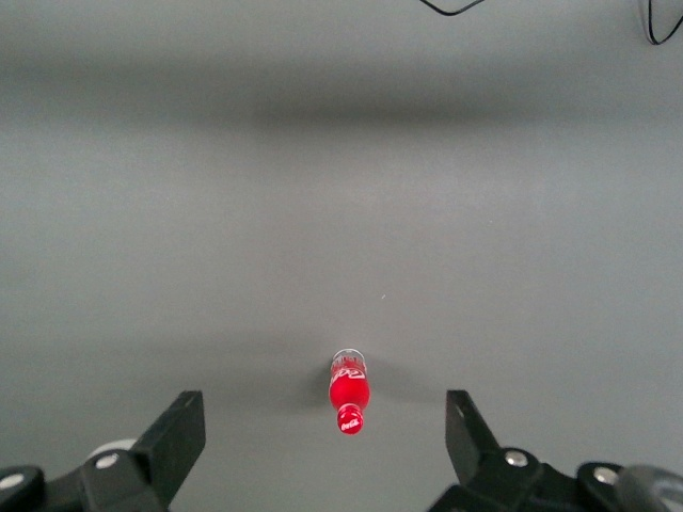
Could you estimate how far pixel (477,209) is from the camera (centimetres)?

61.5 centimetres.

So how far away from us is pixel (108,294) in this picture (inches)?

24.6 inches.

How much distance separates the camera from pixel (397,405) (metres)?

0.640 metres.

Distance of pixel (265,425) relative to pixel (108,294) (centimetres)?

30.2 centimetres.

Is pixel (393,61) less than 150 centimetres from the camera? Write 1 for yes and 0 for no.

1

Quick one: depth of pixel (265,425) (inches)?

25.3 inches.

